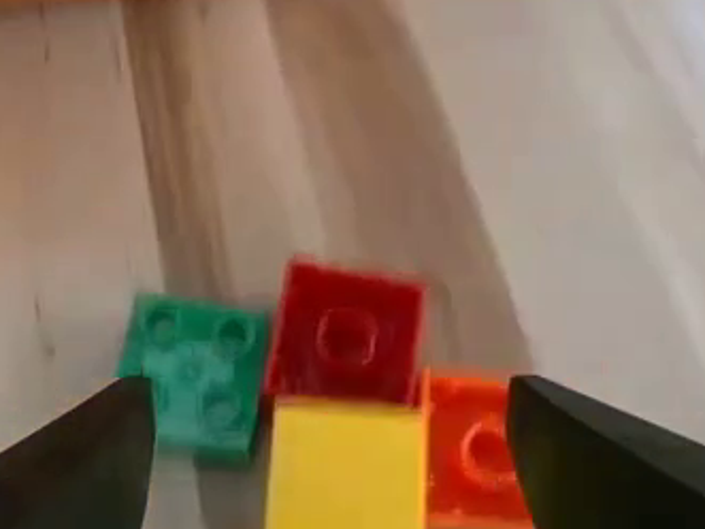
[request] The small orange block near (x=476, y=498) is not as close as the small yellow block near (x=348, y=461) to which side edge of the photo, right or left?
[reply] Left
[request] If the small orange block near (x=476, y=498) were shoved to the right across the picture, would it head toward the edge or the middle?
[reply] The edge
